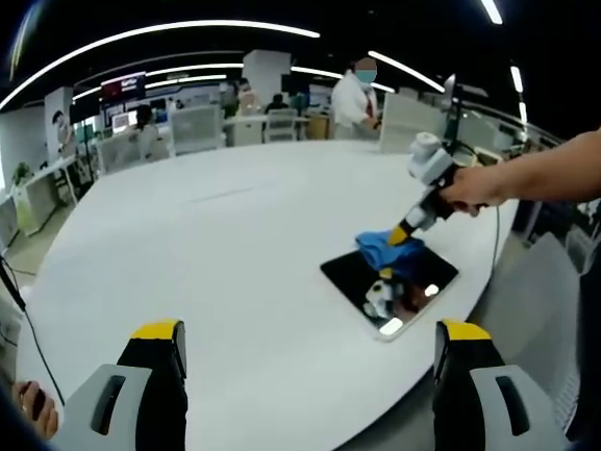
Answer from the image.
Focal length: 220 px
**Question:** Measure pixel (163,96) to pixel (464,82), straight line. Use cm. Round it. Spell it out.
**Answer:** seven hundred fifty centimetres

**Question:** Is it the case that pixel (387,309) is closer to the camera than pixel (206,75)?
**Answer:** yes

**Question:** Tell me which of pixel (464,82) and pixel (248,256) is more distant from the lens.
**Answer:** pixel (464,82)

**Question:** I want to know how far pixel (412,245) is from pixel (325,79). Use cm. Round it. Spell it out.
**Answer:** five hundred ninety-five centimetres

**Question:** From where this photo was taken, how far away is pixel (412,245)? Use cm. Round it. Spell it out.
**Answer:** thirty-six centimetres

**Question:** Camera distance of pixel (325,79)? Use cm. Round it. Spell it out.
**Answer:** four hundred eighty-seven centimetres

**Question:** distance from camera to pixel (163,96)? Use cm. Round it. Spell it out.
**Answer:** four hundred eight centimetres

